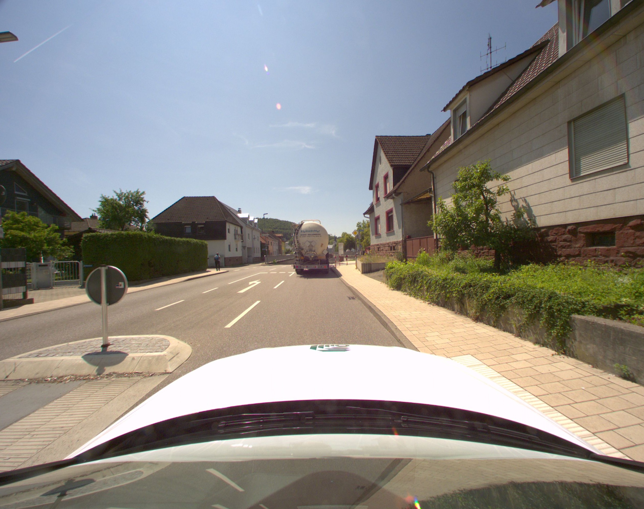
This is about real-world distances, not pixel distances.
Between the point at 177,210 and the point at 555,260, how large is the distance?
43.0m

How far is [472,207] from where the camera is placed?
6769mm

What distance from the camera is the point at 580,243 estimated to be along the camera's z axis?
5.38 meters

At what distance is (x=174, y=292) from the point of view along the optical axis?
1031cm

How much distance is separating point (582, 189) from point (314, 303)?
23.0 feet

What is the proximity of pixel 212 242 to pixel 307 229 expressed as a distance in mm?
25181

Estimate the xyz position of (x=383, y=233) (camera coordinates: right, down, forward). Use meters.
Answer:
(4.77, -1.58, 20.02)

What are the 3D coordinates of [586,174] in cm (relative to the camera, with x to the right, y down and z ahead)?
(561, -167, 520)

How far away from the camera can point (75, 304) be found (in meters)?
7.92

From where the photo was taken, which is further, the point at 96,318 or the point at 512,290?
the point at 96,318

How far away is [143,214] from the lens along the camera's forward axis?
76.7ft

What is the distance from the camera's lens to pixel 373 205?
2280cm

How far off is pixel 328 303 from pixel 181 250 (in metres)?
14.6

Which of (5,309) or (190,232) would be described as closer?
(5,309)

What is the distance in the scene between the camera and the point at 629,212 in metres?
4.55

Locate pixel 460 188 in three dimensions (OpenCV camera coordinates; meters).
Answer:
(4.20, -2.00, 7.59)

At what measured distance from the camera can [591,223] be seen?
5.15m

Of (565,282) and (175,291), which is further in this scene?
(175,291)

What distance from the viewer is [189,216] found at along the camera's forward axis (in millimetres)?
36335

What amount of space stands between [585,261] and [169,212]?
43891mm

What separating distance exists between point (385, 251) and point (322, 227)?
20.8 feet

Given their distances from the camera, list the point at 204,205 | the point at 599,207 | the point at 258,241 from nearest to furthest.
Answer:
the point at 599,207 < the point at 204,205 < the point at 258,241

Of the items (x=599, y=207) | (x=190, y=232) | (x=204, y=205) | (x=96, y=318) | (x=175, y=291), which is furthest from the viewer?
(x=204, y=205)
